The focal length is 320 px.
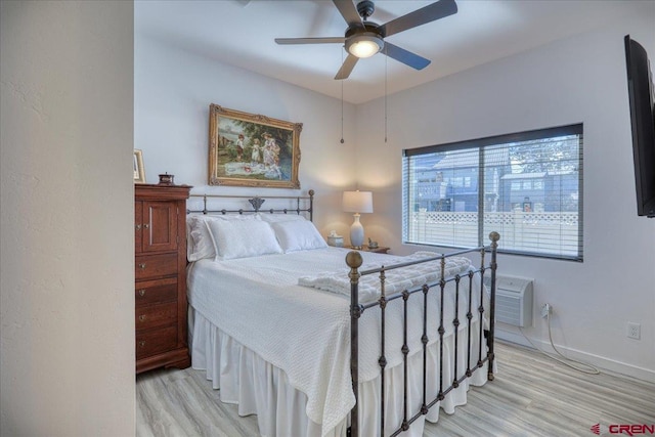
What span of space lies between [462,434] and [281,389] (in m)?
1.04

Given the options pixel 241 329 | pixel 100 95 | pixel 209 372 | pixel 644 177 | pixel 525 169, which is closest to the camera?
pixel 100 95

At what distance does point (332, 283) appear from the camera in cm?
165

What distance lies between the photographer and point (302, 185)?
4.02 metres

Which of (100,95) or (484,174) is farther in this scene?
(484,174)

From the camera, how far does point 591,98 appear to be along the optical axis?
2615mm

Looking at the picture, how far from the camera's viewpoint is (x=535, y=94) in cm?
291

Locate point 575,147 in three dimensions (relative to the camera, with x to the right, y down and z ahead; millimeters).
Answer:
(2131, -606, 2758)

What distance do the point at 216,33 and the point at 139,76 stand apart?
77 centimetres

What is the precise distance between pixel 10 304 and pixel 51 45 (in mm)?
541

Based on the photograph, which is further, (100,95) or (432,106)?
(432,106)

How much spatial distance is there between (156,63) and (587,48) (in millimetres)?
3670

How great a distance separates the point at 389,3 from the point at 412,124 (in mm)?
1761

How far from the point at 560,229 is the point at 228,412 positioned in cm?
302

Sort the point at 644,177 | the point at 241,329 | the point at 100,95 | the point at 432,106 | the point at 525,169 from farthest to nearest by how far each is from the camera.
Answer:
the point at 432,106, the point at 525,169, the point at 241,329, the point at 644,177, the point at 100,95

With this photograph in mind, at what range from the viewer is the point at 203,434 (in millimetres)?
1783

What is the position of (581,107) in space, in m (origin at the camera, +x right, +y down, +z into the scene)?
(2.11, -0.92, 2.66)

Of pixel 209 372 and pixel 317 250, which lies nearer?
pixel 209 372

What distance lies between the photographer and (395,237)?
4.13 meters

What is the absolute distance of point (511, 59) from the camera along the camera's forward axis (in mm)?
3057

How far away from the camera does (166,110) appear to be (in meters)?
2.96

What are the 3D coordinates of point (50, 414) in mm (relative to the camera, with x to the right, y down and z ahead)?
(-600, 426, 696)

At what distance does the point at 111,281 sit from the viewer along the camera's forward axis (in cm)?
75
